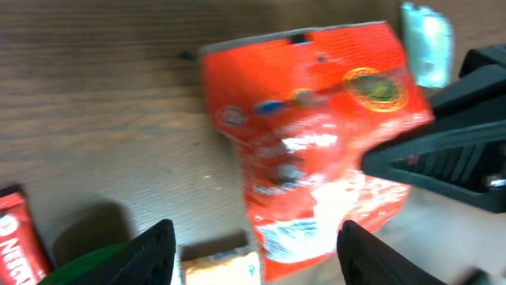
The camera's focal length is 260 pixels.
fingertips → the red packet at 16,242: 0.207 m.
